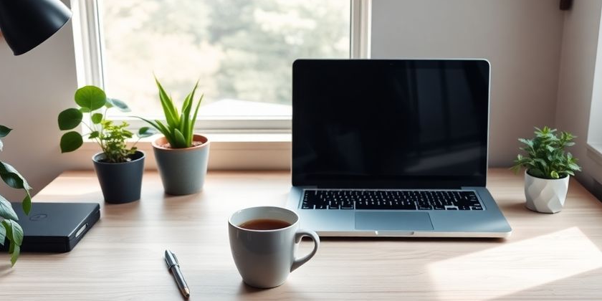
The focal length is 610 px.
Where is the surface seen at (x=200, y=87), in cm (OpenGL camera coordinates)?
(-28, 17, -169)

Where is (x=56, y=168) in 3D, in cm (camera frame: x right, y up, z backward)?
(-64, -5, -162)

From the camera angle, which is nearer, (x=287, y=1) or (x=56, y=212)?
(x=56, y=212)

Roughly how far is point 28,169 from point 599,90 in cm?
142

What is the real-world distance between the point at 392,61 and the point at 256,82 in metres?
0.48

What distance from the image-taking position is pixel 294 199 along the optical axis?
129cm

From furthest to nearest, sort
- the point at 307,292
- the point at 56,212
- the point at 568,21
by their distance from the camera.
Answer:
the point at 568,21 → the point at 56,212 → the point at 307,292

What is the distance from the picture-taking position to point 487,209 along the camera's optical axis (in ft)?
4.00

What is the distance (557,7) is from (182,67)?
0.97 m

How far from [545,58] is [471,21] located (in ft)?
0.70

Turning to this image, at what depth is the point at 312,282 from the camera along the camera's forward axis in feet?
3.18

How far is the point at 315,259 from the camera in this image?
106cm

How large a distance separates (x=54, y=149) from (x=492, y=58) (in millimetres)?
1144

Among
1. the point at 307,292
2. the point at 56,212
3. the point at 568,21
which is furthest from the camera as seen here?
the point at 568,21

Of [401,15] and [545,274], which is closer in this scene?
[545,274]

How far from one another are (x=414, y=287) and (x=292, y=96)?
53 centimetres

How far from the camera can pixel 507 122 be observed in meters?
1.57

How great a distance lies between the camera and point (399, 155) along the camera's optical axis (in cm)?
133

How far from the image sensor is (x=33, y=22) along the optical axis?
95 centimetres

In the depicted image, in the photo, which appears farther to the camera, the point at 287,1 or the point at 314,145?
the point at 287,1

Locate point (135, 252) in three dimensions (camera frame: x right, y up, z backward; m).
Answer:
(-0.29, -0.18, -1.09)

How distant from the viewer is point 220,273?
100cm

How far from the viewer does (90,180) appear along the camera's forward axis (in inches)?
59.5
